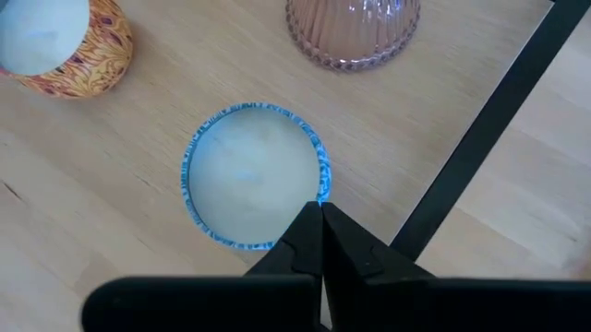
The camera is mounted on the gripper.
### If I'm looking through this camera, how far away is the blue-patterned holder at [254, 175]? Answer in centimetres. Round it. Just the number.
13

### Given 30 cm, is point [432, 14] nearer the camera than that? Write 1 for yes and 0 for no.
1

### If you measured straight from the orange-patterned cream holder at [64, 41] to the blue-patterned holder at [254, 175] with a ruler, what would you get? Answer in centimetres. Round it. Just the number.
11

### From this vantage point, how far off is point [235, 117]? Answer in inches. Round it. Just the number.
5

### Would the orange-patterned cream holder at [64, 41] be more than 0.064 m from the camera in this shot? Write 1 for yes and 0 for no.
1

